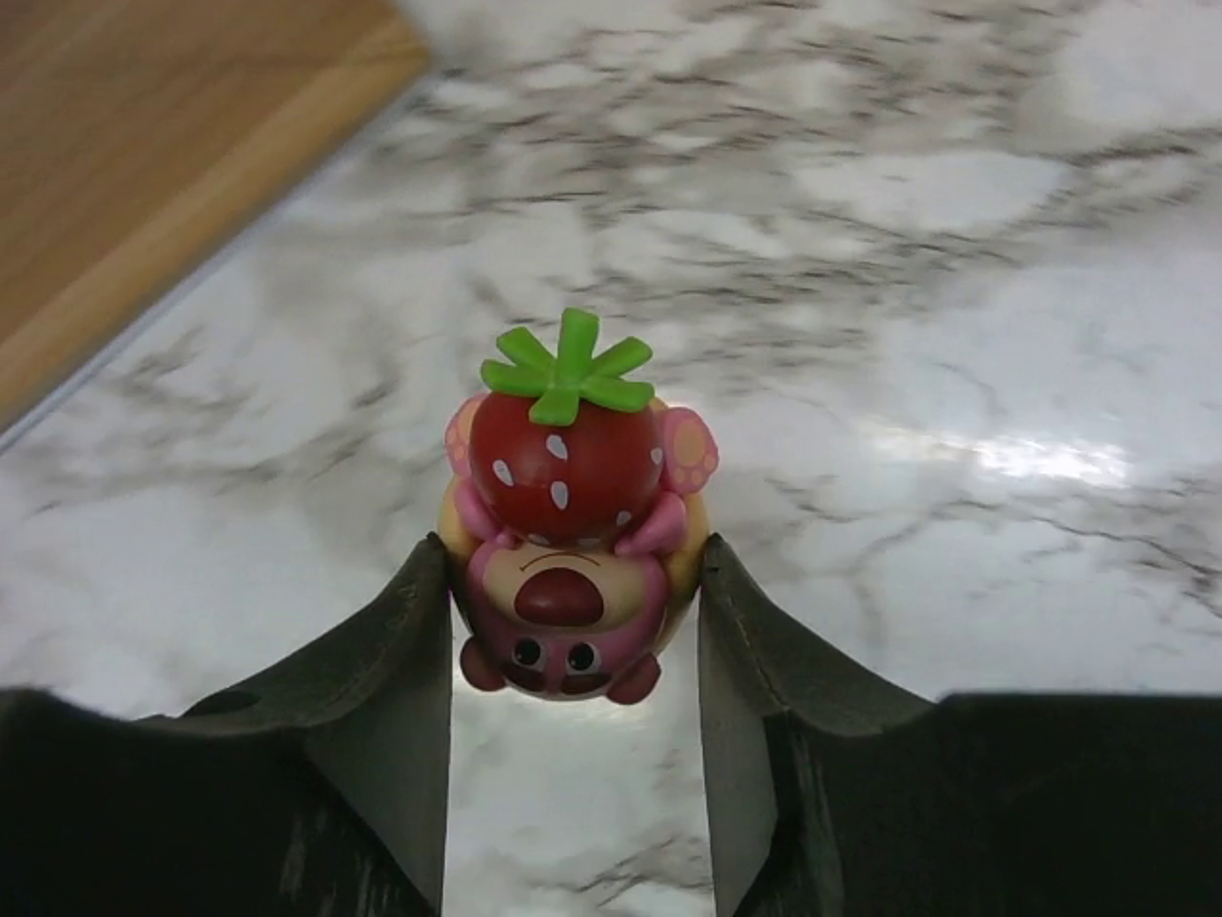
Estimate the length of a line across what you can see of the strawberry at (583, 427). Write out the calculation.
Physical span: about 3.0 cm
Opposite edges: (470, 427), (659, 427)
Span in the image = 659 - 470 = 189 px
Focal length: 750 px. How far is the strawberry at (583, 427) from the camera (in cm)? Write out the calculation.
Depth = focal length * physical span / span in the image = 750 * 3.0 / 189 = 11.9 cm
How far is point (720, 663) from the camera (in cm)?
10.6
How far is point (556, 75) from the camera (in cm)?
24.7
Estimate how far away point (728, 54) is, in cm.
23.6
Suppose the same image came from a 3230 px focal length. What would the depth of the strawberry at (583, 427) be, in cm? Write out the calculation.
Depth = focal length * physical span / span in the image = 3230 * 3.0 / 189 = 51.3 cm
